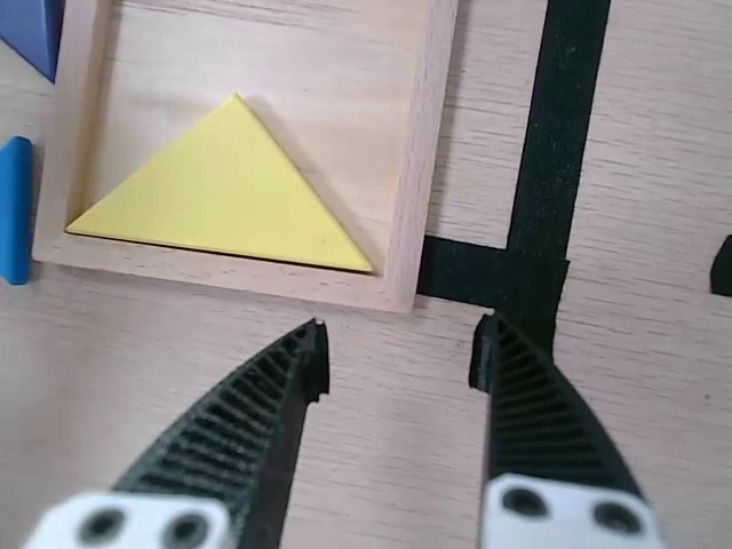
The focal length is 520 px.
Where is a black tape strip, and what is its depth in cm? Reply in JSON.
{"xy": [561, 150], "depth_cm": 16.1}
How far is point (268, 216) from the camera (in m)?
0.16
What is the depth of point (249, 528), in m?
0.07
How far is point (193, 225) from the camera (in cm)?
15.9
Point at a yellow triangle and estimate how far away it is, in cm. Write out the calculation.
Location: (230, 195)
Opposite edges: (220, 253), (241, 98)
Size in pixels = sqrt((241 - 220)^2 + (253 - 98)^2) = 156 px
Real size: about 4.8 cm
Depth = focal length * real size / size in pixels = 520 * 4.8 / 156 = 16.0 cm
